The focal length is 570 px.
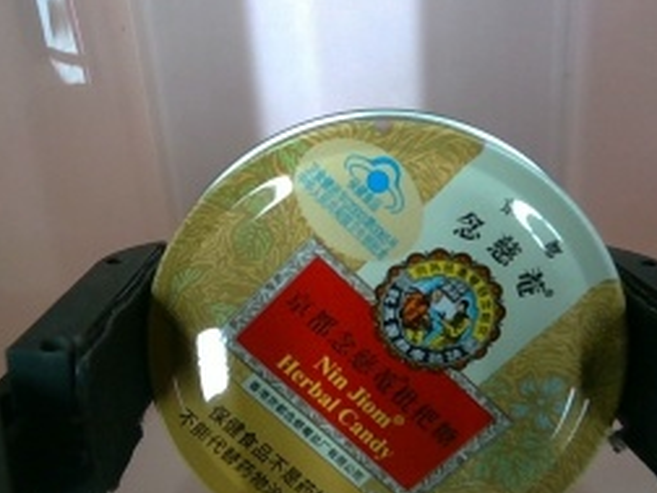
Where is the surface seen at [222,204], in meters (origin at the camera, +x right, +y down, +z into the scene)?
(-0.014, -0.006, 0.075)

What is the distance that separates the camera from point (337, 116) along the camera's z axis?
0.241ft

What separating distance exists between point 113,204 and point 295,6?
3.72 inches

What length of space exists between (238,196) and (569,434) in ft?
0.18

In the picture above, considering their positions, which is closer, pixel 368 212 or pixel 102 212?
pixel 368 212

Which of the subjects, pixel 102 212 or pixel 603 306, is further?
pixel 102 212

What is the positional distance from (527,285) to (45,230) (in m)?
0.19

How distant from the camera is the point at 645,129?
7.82 inches

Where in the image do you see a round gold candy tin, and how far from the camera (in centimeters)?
(389, 319), 7.5 centimeters

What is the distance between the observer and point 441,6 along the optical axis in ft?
0.60

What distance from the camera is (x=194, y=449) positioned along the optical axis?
82 mm

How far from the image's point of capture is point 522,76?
0.624 ft

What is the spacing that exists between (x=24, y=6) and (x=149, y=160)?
0.206ft

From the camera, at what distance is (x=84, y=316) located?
0.213 ft

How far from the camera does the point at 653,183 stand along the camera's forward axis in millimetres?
206

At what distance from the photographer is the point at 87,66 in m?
0.19

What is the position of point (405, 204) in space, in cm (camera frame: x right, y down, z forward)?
(1.0, -0.5, 7.1)
